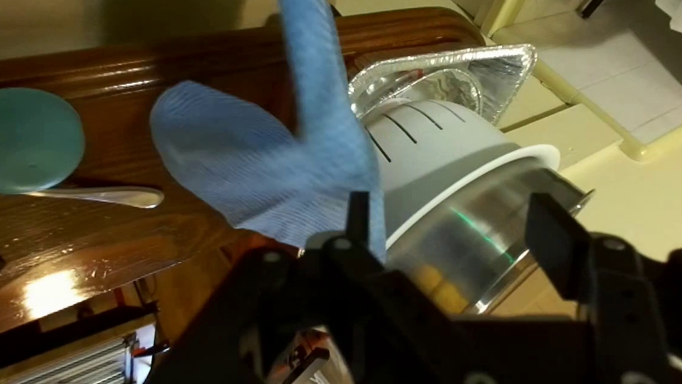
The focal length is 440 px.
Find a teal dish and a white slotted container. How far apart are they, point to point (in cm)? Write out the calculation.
Teal dish: pixel (29, 139), depth ≈ 28.4 cm
White slotted container: pixel (431, 142), depth ≈ 39.5 cm
Difference across the image ≈ 27.3 cm
Depth difference = 39.5 - 28.4 = 11.1 cm
Total distance = √(difference across the image² + depth difference²) = √(27.3² + 11.1²) = 29.5 cm
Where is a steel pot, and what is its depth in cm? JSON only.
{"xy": [460, 238], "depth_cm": 34.2}
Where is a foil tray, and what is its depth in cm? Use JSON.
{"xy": [502, 73], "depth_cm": 47.3}
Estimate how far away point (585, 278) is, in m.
0.119
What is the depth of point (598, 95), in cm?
75.2
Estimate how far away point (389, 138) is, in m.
0.405
